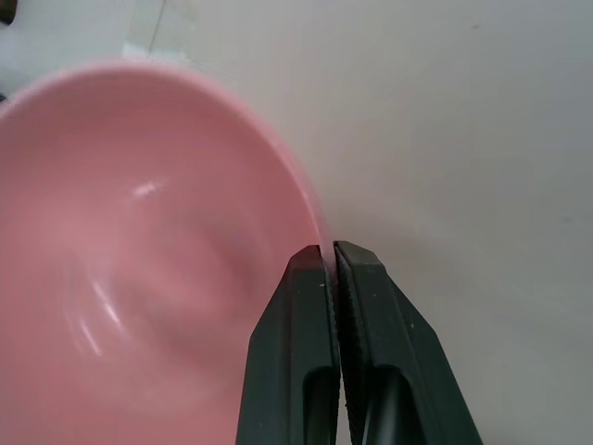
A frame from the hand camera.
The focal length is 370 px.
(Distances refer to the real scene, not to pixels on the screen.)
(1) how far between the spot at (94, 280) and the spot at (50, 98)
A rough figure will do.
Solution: 3 inches
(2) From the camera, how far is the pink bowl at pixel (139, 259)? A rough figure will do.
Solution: 6 inches
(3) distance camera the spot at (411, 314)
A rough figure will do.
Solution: 3 inches
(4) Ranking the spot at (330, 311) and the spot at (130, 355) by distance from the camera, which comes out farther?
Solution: the spot at (130, 355)
